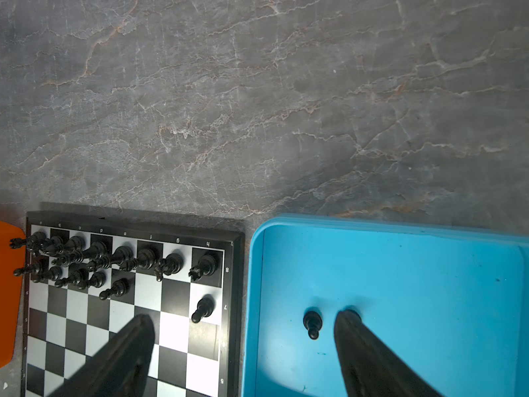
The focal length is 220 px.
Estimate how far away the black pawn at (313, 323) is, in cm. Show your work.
Actual size ≈ 2.0 cm
Opposite edges: (308, 311), (318, 335)
Size in pixels = √((318 − 308)² + (335 − 311)²) = 26 px
Distance = focal length × actual size / size in pixels = 220 × 2.0 / 26 = 16.9 cm
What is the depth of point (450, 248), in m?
0.16
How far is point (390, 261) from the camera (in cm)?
17.5
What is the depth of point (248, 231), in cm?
21.2
